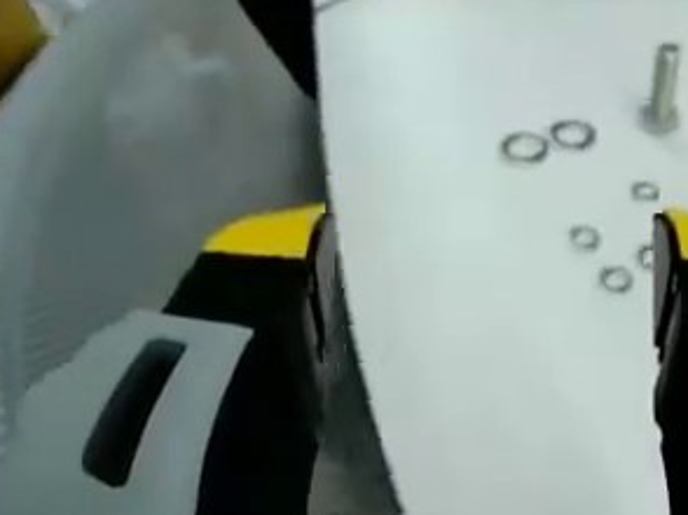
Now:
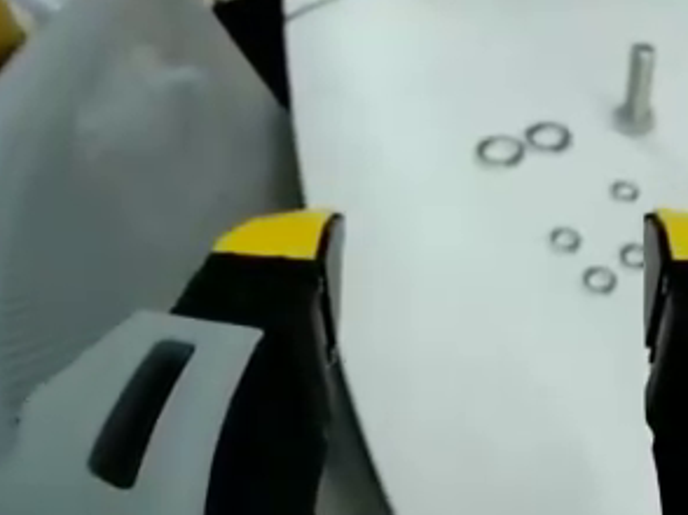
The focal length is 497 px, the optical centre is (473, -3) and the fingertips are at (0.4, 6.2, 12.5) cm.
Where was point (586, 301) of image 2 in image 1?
[603, 300]
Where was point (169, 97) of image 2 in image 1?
[197, 87]
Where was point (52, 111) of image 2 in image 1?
[75, 112]
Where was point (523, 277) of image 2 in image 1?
[541, 275]
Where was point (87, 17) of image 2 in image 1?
[112, 18]
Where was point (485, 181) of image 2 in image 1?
[509, 177]
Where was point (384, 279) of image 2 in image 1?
[407, 272]
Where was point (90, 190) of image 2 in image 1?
[120, 178]
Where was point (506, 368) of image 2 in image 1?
[522, 364]
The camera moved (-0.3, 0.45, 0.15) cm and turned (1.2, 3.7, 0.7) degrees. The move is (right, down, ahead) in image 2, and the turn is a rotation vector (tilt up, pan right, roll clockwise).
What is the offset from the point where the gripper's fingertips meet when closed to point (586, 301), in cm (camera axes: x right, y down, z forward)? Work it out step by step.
Match in image 1: (603, 300)
Lens distortion: too large to triangulate
Estimated depth ≈ 21.6 cm
Right of the camera ≈ 5.8 cm
Down from the camera ≈ 15.5 cm
Offset = (right, down, depth) - fingertips = (5.8, 15.5, 21.6) - (0.4, 6.2, 12.5) = (5.4, 9.3, 9.1) cm
If I closed now, would that point be between the fingertips? no
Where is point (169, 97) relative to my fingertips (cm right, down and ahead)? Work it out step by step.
Match in image 1: (197, 87)
Lens distortion: too large to triangulate
Estimated depth ≈ 25.7 cm
Right of the camera ≈ -18.4 cm
Down from the camera ≈ 6.0 cm
Offset = (right, down, depth) - fingertips = (-18.4, 6.0, 25.7) - (0.4, 6.2, 12.5) = (-18.8, -0.2, 13.2) cm
If I closed now, would that point be between the fingertips? no
